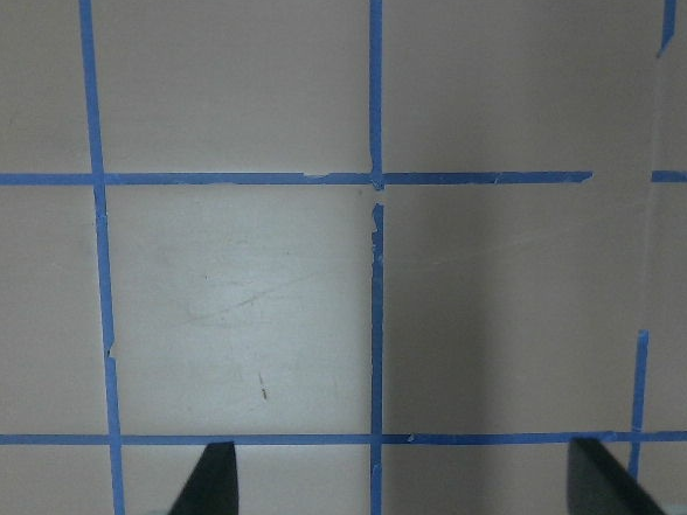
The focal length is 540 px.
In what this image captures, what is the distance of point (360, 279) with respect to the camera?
48.0cm

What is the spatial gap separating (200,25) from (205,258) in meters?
0.195

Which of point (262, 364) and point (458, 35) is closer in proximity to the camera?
point (458, 35)

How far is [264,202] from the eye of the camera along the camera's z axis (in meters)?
0.471

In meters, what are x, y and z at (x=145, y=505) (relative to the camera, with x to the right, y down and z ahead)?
(-0.187, 0.234, 0.515)

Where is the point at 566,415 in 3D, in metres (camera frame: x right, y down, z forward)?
(0.205, 0.146, 0.495)

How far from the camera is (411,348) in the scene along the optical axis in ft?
1.604

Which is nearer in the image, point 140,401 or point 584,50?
point 584,50

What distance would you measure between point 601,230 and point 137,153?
0.407m

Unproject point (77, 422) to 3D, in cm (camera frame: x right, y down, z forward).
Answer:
(-24.4, 15.2, 50.4)

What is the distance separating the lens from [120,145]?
18.35 inches

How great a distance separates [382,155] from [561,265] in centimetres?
18.5

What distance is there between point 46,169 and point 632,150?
0.504 meters

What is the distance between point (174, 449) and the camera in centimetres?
50.6

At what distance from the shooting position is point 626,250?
1.548 feet

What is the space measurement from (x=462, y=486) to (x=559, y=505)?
9.5 centimetres

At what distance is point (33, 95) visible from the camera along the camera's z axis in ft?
1.512

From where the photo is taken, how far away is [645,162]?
460mm

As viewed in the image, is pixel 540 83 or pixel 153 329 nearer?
pixel 540 83

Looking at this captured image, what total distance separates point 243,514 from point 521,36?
1.629 feet

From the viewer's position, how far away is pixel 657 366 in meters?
0.487
